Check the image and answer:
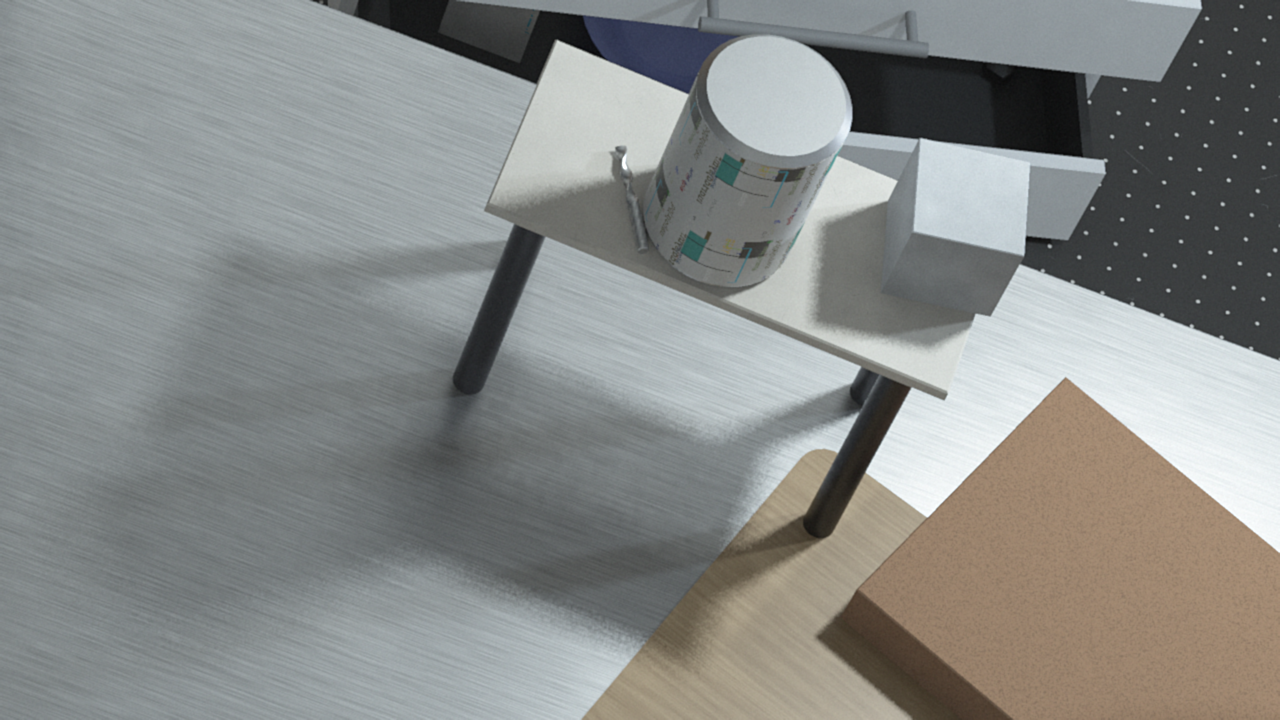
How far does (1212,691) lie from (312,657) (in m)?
0.445

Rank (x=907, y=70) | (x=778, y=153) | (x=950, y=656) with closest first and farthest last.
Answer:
(x=778, y=153)
(x=950, y=656)
(x=907, y=70)

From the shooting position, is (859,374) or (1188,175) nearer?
(859,374)

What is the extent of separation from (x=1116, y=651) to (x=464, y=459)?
13.15 inches

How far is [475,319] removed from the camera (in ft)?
8.306

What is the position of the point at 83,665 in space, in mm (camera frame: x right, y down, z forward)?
(-262, 144, 2442)

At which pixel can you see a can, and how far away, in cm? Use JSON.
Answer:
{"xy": [746, 160], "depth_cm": 235.6}

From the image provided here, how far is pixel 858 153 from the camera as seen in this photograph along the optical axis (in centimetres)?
377.4

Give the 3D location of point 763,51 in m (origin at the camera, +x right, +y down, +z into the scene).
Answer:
(0.057, -0.142, 2.385)

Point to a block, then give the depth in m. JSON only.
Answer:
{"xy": [955, 227], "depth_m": 2.428}

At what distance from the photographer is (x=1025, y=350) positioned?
105.07 inches

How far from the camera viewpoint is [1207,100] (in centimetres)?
400.3

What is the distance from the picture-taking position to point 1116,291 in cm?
388.6

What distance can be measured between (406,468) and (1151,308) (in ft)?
4.710

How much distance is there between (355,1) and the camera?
12.442 feet

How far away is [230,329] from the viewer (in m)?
2.559

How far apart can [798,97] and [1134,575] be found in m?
0.348

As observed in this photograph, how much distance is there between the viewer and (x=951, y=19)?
3.630m

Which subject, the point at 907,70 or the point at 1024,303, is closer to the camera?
the point at 1024,303
